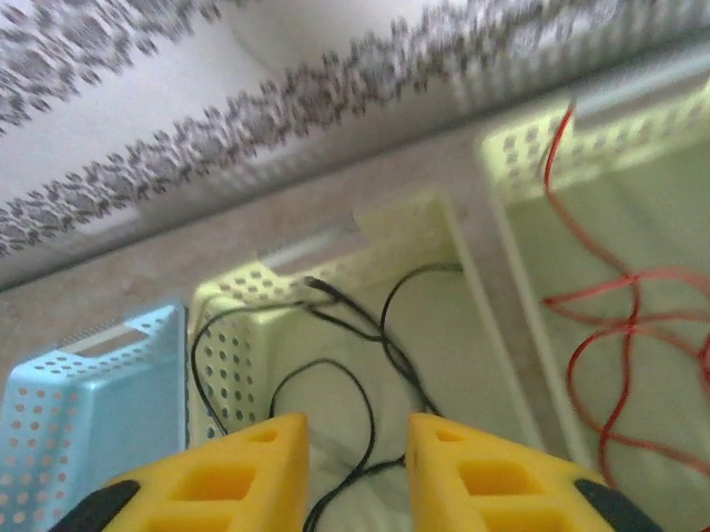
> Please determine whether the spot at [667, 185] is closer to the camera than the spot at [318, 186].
yep
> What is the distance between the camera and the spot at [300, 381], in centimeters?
36.3 centimetres
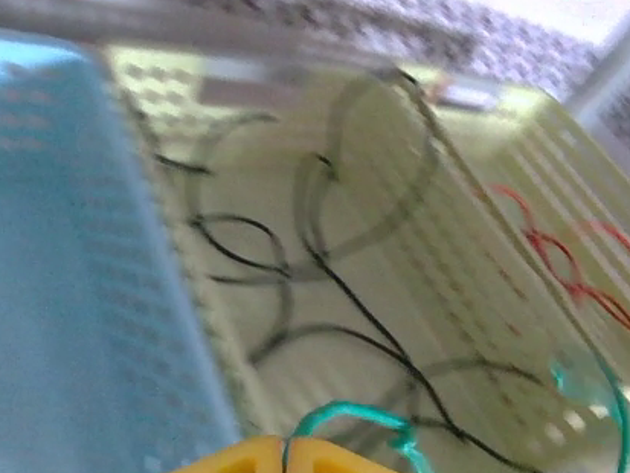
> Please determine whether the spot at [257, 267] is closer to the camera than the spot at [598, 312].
yep
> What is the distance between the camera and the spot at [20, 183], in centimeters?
32.6 centimetres
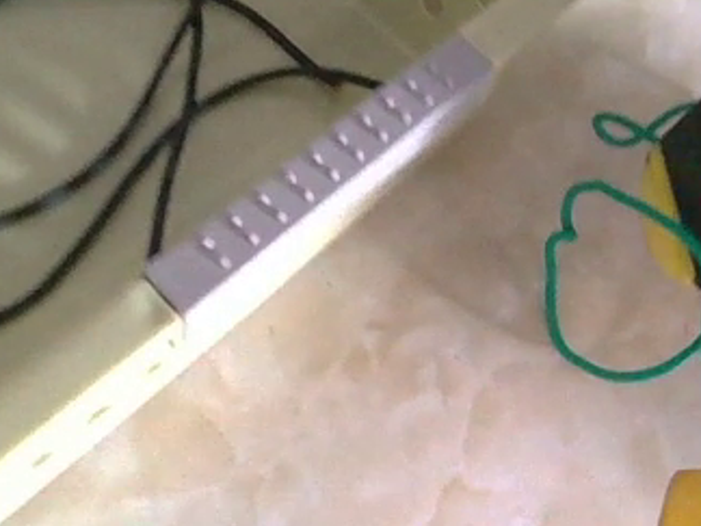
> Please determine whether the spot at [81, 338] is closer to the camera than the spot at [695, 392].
yep
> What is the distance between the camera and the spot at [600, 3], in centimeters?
29.5 centimetres
